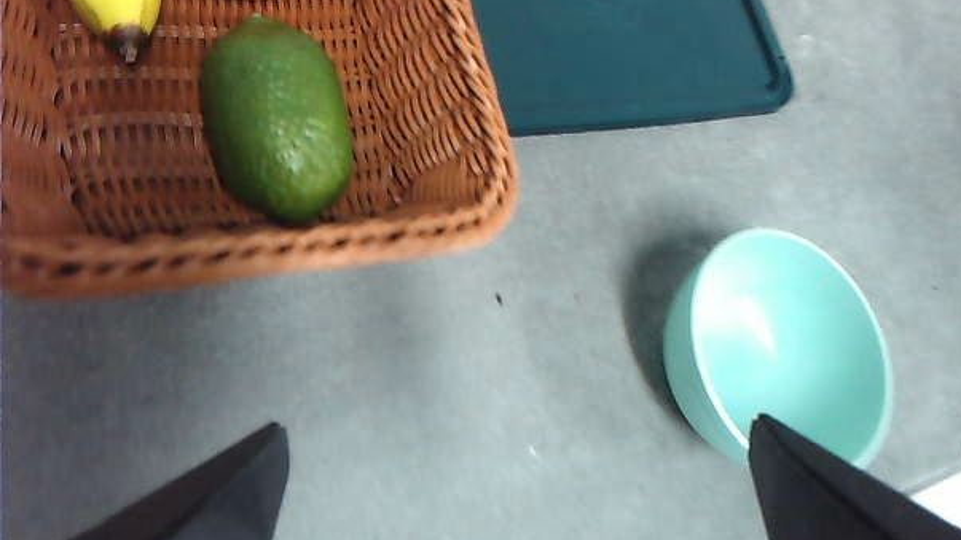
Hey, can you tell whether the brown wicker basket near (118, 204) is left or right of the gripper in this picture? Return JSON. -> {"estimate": "left"}
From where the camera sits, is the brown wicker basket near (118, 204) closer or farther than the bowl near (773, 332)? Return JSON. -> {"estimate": "closer"}
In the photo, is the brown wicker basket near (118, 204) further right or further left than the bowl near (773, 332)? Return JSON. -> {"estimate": "left"}
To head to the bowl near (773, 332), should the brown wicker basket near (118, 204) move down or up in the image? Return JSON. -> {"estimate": "down"}
